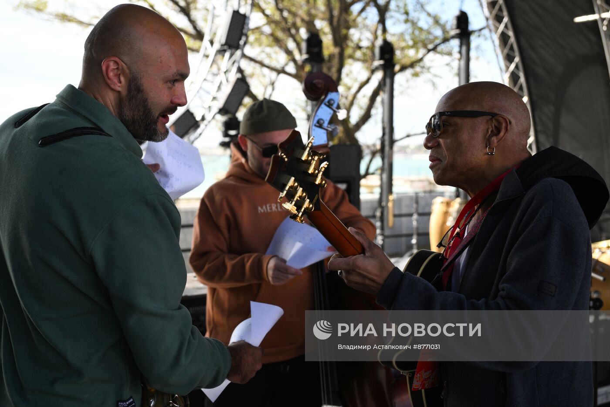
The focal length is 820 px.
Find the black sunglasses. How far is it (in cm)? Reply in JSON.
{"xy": [438, 123], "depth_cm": 206.7}
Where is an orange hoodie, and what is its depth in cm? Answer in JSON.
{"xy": [244, 257], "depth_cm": 255.2}
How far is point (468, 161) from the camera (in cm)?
203.4
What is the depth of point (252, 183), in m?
2.77
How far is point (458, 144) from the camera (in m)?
2.04
